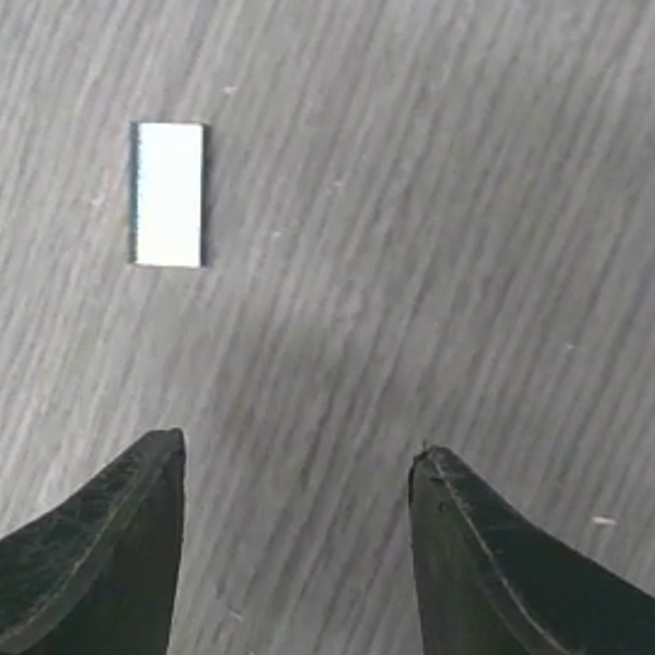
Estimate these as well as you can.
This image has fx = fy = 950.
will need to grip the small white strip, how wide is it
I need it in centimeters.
around 1.3 centimeters

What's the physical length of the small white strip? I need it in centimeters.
around 2.5 centimeters

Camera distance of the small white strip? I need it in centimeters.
around 16.8 centimeters

